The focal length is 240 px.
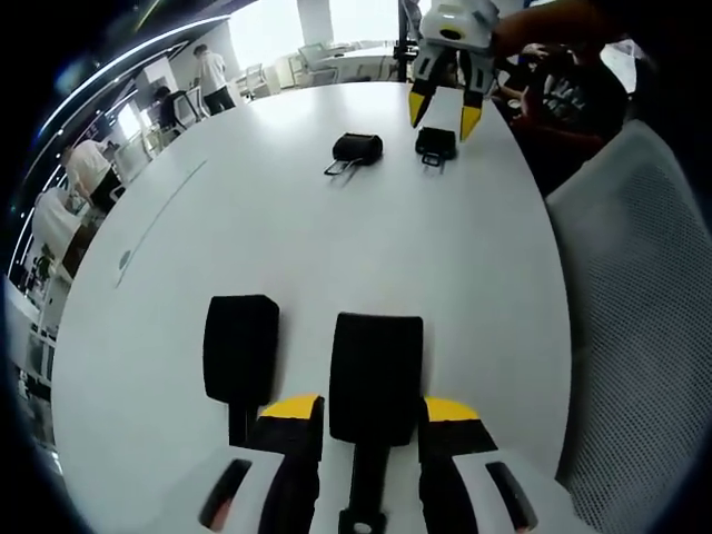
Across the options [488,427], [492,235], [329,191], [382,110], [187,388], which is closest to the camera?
[488,427]

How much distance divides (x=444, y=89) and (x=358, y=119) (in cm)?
32.5

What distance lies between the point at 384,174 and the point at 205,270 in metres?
0.21

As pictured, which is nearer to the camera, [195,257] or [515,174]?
[195,257]

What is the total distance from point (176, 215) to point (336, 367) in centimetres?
33.0

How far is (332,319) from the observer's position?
16.4 centimetres

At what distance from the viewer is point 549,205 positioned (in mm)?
211

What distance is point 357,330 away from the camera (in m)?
0.13

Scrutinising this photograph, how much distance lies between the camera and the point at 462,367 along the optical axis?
0.14 metres

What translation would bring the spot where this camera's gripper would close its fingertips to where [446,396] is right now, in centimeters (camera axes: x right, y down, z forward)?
(4.8, 1.4, 1.8)

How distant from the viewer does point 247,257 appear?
0.650 ft

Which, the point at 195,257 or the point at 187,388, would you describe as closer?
the point at 187,388

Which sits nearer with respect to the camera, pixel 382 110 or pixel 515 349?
pixel 515 349

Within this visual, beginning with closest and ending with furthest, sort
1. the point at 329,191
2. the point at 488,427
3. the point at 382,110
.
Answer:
the point at 488,427, the point at 329,191, the point at 382,110

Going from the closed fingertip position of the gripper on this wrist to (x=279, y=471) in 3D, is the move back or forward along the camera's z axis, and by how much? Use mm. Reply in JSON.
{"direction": "back", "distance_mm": 65}

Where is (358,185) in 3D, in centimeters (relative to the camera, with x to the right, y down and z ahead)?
(-0.8, -10.3, 23.2)

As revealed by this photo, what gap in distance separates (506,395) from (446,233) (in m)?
0.14

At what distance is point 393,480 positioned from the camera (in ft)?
0.36

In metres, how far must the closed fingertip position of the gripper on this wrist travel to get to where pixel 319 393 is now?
0.04

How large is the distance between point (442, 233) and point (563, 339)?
0.14 m

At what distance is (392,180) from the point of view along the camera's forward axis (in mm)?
233

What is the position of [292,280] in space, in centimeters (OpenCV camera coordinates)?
(-6.0, -0.2, 18.2)

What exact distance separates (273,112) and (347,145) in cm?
35.0

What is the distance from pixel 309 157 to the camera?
0.27 m

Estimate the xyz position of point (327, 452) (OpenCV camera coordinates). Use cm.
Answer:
(-2.5, 10.7, 12.0)

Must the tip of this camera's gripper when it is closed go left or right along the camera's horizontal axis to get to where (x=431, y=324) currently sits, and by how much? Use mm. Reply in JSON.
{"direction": "right", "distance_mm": 41}

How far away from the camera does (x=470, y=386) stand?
0.440ft
